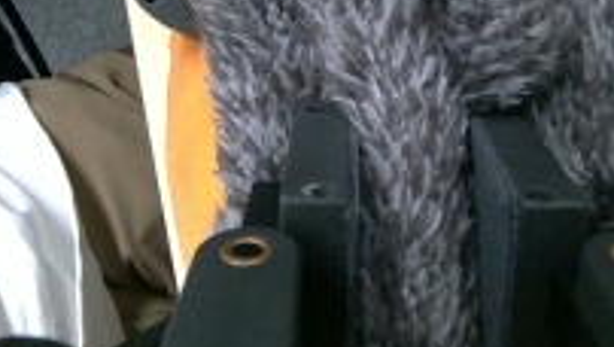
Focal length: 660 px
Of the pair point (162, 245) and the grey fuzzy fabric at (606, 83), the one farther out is point (162, 245).
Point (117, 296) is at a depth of 340 millimeters.
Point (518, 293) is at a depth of 77 millimeters.
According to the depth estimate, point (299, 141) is 85 millimeters from the camera.
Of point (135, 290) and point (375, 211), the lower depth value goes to point (375, 211).
